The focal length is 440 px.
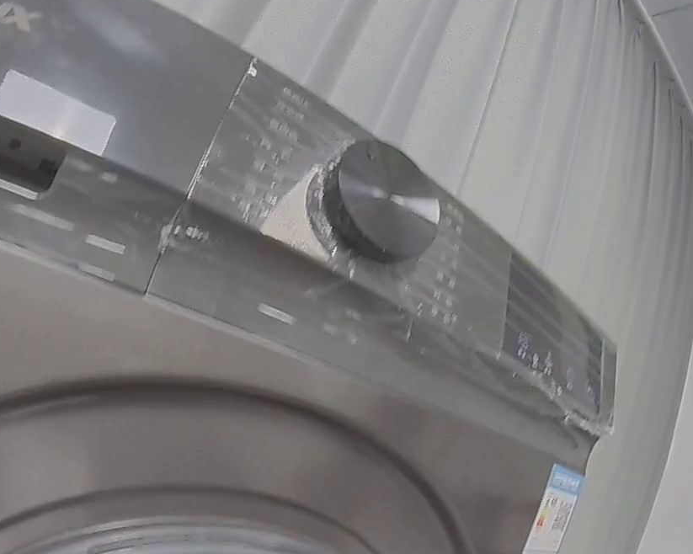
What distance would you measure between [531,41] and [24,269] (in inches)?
59.96

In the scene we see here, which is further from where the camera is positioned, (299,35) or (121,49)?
(299,35)

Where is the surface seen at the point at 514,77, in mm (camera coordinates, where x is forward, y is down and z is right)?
(1203, -585, 463)

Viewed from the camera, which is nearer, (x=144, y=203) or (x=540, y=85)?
(x=144, y=203)

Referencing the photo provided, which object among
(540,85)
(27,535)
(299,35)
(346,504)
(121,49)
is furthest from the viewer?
(540,85)

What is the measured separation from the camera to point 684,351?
2.157 meters

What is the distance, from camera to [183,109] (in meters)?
0.176

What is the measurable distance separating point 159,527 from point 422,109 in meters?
0.968

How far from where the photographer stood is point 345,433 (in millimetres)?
209

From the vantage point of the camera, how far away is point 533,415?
0.928 ft

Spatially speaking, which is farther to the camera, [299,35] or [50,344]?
[299,35]

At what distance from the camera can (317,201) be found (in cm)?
20.2

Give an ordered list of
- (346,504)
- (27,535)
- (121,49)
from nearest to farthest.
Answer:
(27,535), (121,49), (346,504)

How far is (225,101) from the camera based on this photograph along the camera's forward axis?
0.189 m

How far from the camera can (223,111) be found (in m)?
0.187

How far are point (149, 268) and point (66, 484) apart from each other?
0.311 feet

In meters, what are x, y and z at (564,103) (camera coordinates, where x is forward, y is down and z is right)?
(1.375, -0.604, 0.700)

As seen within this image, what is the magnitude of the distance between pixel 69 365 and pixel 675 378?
277.9 cm

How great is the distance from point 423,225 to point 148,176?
12.5cm

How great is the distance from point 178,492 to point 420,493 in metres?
0.139

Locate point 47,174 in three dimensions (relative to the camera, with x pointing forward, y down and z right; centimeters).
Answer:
(14.8, -4.4, -10.9)

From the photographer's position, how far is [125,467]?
0.159 m

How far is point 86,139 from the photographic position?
15.0 centimetres
